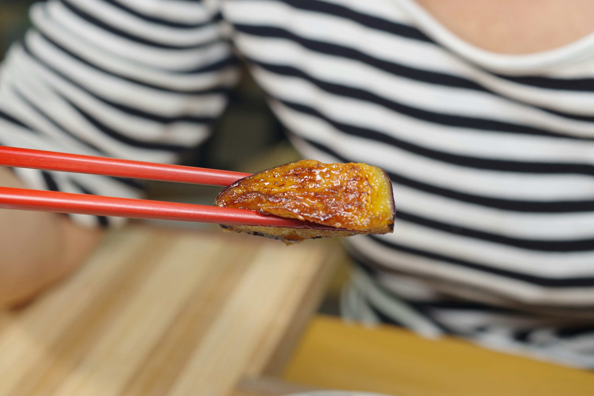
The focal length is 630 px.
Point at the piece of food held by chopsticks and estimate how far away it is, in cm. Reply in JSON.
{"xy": [316, 199], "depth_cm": 18.8}
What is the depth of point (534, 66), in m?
0.25
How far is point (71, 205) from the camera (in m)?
0.16
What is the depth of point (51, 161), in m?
0.18
